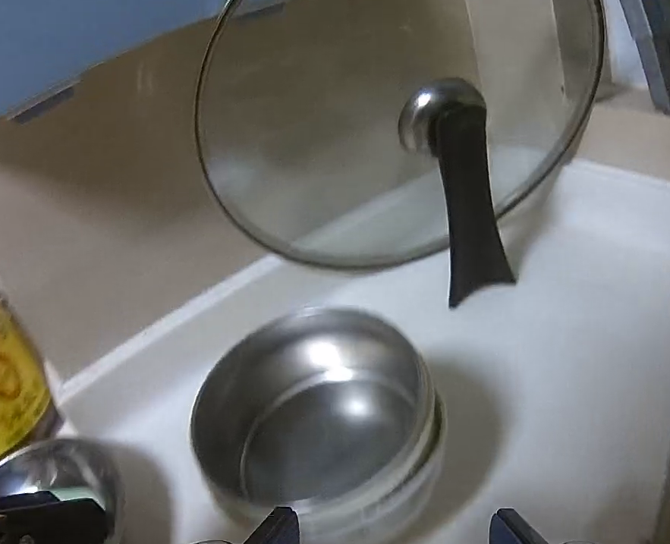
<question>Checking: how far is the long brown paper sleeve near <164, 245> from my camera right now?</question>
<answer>This image doesn't seem to have a long brown paper sleeve in it.</answer>
<question>Let me know the depth of the point at <292, 149>.</question>
<answer>roughly 46.5 cm</answer>
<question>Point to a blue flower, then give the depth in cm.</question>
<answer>I can't tell, because I don't see any blue flower.</answer>
